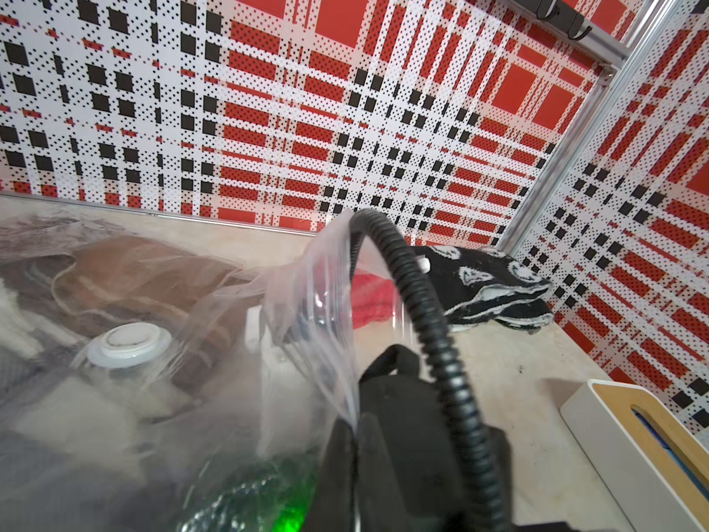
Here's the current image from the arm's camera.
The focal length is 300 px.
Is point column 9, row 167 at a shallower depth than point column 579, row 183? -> Yep.
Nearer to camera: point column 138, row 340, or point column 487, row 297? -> point column 138, row 340
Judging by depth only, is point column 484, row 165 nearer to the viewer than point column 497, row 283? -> Nope.
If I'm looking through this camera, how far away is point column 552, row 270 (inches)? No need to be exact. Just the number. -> 29
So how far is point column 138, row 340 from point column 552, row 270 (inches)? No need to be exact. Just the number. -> 32
